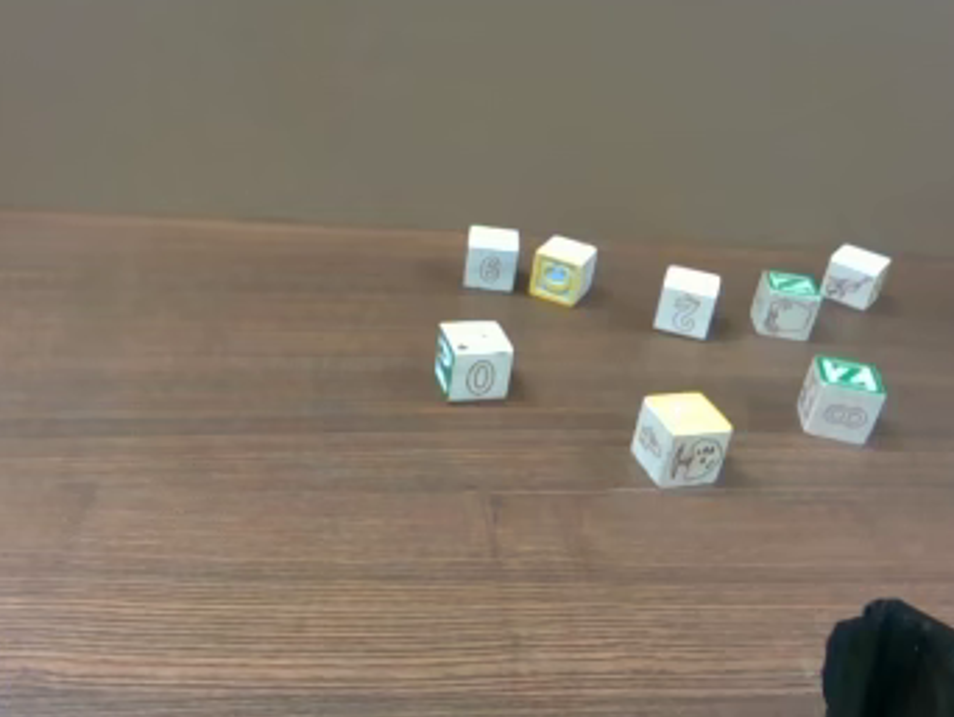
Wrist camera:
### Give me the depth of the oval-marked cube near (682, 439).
~39.3 centimeters

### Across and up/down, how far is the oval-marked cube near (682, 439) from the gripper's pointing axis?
right 11.5 centimeters, down 14.2 centimeters

